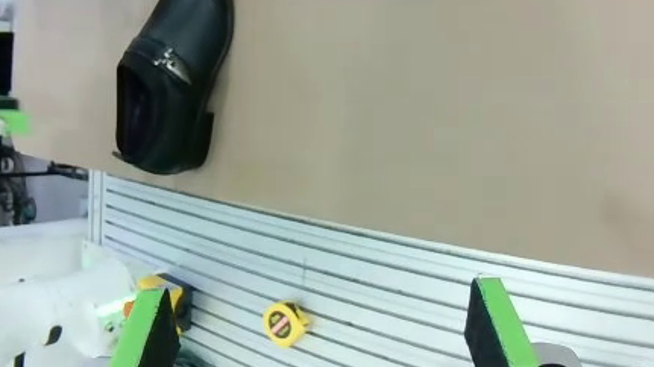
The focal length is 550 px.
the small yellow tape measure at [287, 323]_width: 2.3 inches
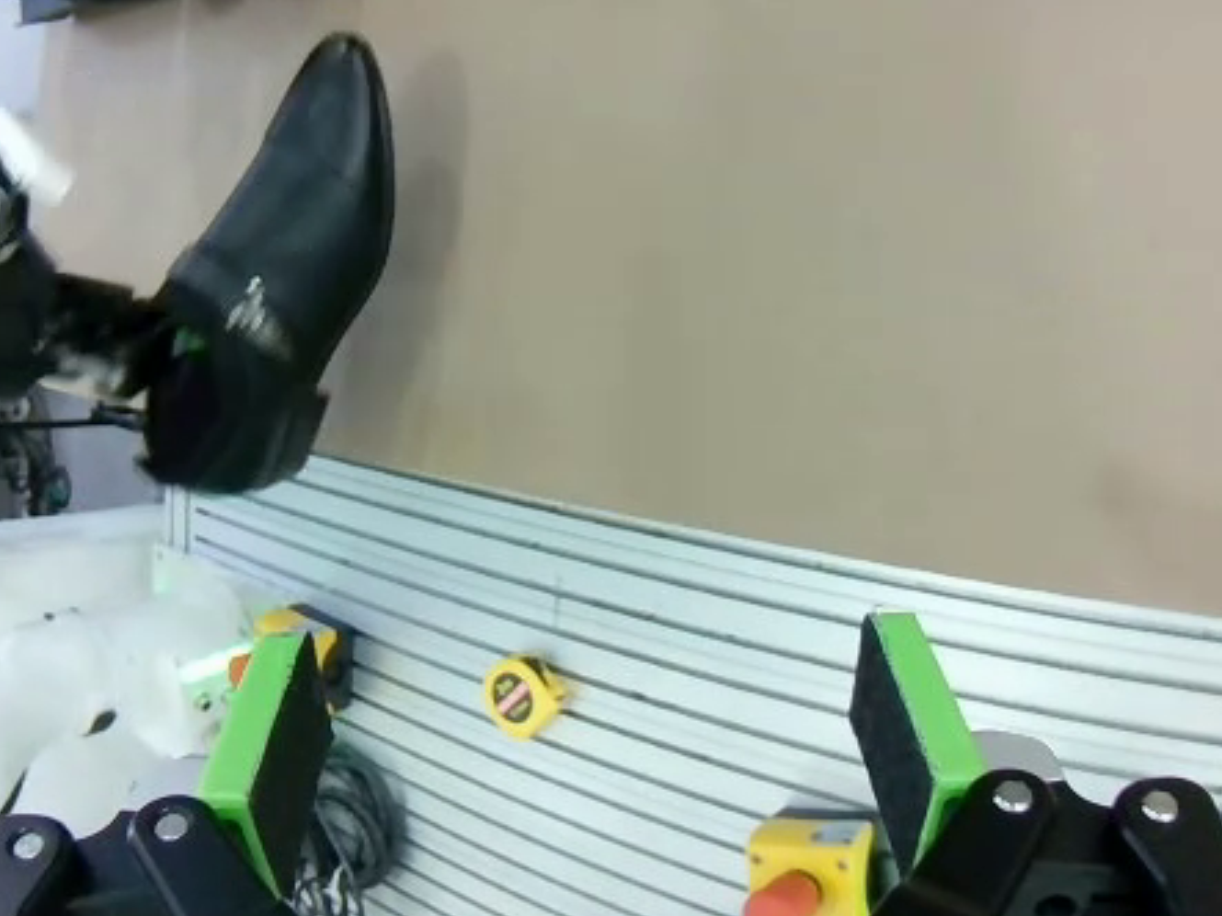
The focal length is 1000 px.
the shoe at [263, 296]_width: 3.9 inches
